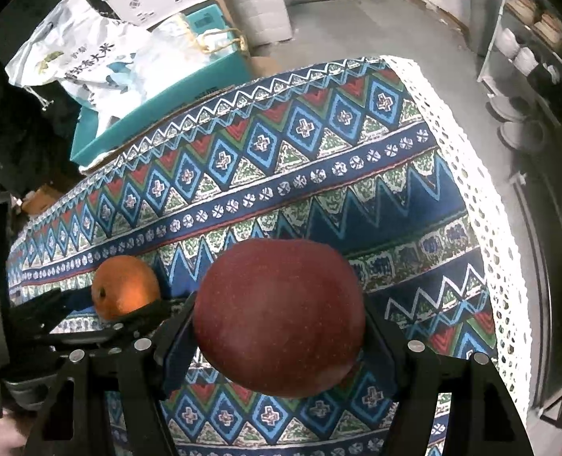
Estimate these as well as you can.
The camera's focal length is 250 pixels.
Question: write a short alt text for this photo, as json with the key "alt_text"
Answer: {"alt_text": "a black gripper around a dark red round object above a table covered with a patterned cloth"}

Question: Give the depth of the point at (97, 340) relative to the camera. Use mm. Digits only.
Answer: 95

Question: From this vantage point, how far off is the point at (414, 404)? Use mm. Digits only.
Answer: 48

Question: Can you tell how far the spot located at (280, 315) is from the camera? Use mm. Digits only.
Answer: 78

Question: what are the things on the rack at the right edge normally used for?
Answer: they're shoes, worn on the feet for walking around.

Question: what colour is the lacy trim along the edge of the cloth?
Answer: white or cream

